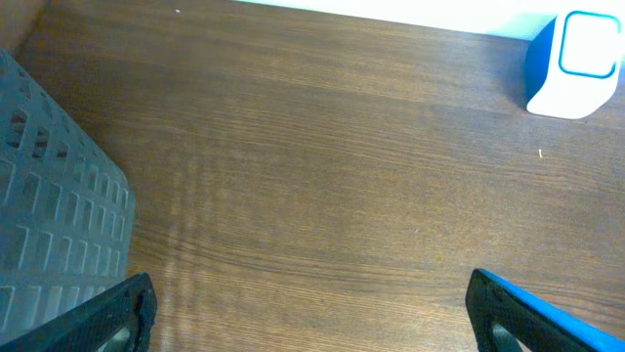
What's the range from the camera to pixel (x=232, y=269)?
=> The camera is 384 millimeters from pixel (x=232, y=269).
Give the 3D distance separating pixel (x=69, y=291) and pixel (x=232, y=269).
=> Approximately 161 millimeters.
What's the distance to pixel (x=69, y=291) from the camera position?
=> Close to 266 millimeters.
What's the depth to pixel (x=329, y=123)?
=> About 455 millimeters from the camera.
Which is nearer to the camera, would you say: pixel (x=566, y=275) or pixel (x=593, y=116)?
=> The closer one is pixel (x=566, y=275).
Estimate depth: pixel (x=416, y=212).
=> It's 414 millimeters away.
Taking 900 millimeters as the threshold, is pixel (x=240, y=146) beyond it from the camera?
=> No.
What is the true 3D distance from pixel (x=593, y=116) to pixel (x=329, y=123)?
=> approx 399 millimeters
